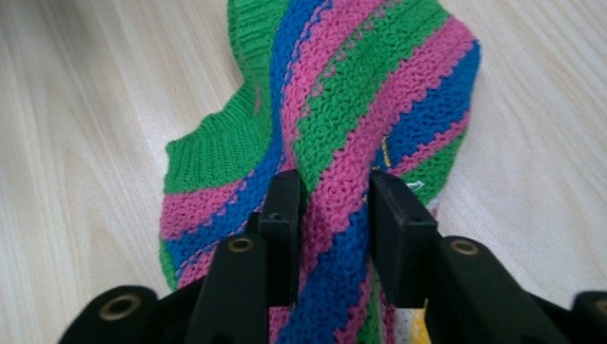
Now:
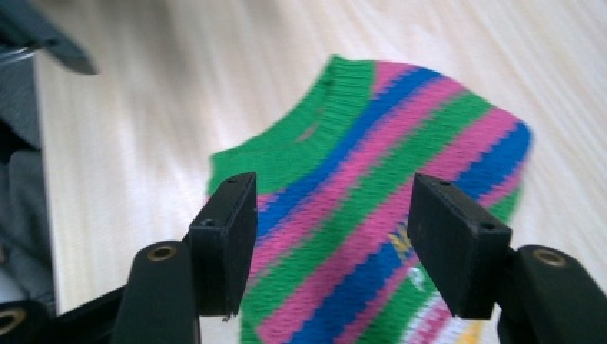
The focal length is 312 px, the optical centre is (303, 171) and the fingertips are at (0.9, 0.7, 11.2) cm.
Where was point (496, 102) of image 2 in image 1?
[452, 11]
